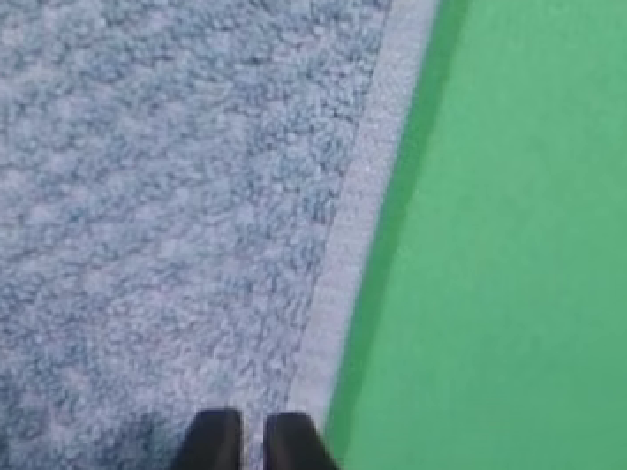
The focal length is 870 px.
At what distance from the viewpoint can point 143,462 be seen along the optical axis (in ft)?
0.506

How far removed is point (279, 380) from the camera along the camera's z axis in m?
0.155

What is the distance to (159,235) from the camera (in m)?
0.152

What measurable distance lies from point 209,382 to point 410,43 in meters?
0.069

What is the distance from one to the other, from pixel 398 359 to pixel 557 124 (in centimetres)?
5.0

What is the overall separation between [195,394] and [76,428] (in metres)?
0.022

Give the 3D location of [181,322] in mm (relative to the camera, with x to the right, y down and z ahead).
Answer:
(-23, 16, 153)

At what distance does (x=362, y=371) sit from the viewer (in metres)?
0.158

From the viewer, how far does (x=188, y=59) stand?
0.493 ft

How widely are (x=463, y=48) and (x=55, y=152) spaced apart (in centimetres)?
7.3

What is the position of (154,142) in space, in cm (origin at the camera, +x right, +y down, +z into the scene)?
(-2.8, -1.6, 15.1)

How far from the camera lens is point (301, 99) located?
0.497 ft

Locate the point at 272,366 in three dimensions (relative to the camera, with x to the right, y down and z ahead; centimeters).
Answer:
(-0.7, 2.3, 15.5)

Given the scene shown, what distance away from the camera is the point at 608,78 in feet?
0.506

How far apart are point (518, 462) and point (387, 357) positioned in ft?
0.099

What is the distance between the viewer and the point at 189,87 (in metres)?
0.151

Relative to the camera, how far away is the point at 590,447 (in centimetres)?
16.1

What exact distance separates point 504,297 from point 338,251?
0.101 feet
